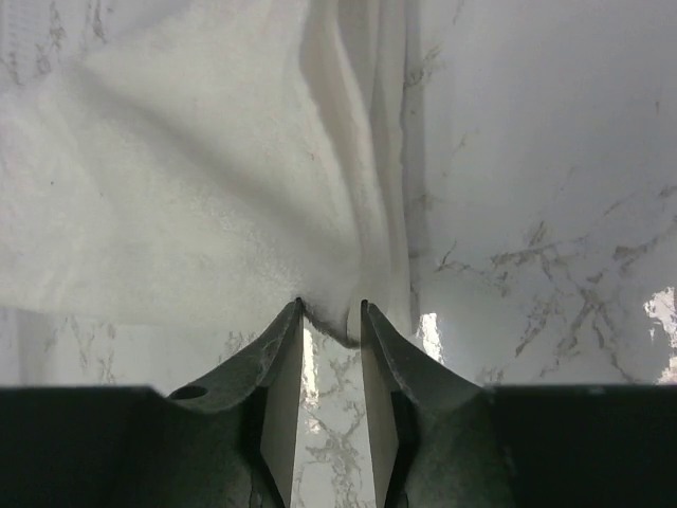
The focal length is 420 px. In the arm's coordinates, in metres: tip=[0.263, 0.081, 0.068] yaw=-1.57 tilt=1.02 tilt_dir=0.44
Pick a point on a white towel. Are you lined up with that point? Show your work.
White towel: pixel (201, 175)
Spot straight below the gripper: (387, 302)
Gap right in the picture: about -0.101 m
Gap up in the picture: about 0.065 m
Picture right, in the arm's axes = (cos(yaw), sin(yaw)) = (cos(-1.57), sin(-1.57)) = (0.001, -1.000)
Picture up, in the arm's axes = (-sin(yaw), cos(yaw)) = (1.000, 0.001)
Move = gap right * picture right + gap up * picture up = -0.101 * (0.001, -1.000) + 0.065 * (1.000, 0.001) = (0.065, 0.101) m
Goal = tip + move = (0.263, 0.081) + (0.065, 0.101) = (0.328, 0.182) m
Length of the move = sqrt(0.065^2 + 0.101^2) = 0.120 m
Lined up (within 0.02 m)? 0.120 >= 0.02, so no
